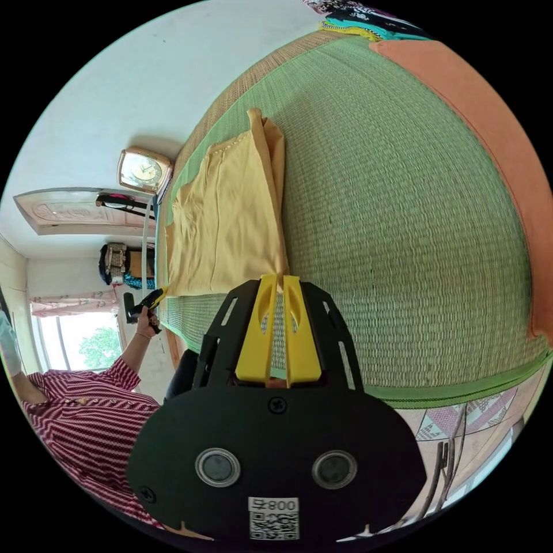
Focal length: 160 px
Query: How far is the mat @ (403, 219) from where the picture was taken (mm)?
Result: 138 mm
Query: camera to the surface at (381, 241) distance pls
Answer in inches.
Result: 6.1 in
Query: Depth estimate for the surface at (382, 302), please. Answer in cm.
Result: 15.3 cm
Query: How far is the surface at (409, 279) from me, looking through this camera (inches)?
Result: 5.3 in
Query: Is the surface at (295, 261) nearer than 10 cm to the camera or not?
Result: no
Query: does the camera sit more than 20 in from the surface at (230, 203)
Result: no
